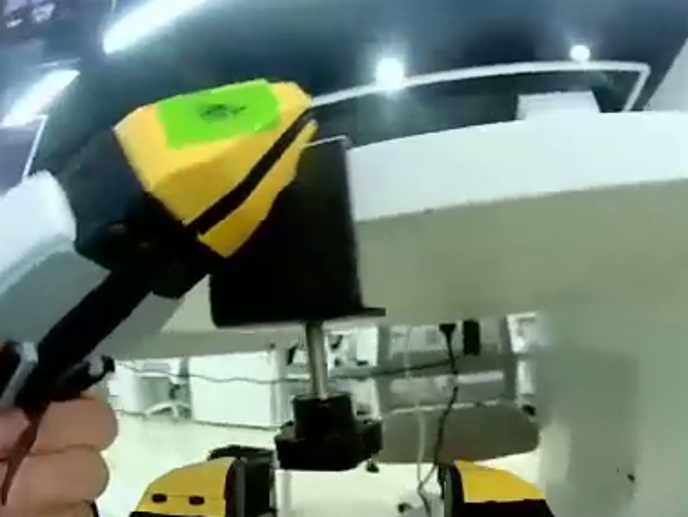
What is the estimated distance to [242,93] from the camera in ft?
0.308

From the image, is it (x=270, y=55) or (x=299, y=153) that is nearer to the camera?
(x=299, y=153)

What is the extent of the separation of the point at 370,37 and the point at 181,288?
10.070 feet

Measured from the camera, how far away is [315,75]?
304.8 centimetres

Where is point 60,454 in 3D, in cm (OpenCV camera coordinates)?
(-9.0, 6.0, 8.6)

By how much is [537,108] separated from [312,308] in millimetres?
3537

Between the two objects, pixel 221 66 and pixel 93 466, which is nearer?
pixel 93 466

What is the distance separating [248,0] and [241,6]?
0.070m

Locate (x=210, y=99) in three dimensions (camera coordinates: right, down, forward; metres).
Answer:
(-0.034, -0.042, 0.090)

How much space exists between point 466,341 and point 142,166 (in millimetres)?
633

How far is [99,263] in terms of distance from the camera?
0.078m

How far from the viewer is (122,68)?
254.5 cm

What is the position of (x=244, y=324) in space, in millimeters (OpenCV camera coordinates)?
(-31, 20, 116)

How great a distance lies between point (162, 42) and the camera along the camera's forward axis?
7.896 feet

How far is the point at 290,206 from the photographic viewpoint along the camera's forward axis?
11.5 cm

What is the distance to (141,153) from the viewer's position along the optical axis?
77 mm

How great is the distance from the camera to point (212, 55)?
265.2 cm

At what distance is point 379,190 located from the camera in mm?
111

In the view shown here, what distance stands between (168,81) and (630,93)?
4440 mm

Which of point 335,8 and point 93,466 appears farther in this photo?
point 335,8

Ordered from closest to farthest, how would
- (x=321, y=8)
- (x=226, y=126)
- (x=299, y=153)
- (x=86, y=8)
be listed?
(x=226, y=126)
(x=299, y=153)
(x=86, y=8)
(x=321, y=8)

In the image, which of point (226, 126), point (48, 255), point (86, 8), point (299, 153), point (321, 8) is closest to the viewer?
point (48, 255)

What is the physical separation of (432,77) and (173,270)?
3352 millimetres
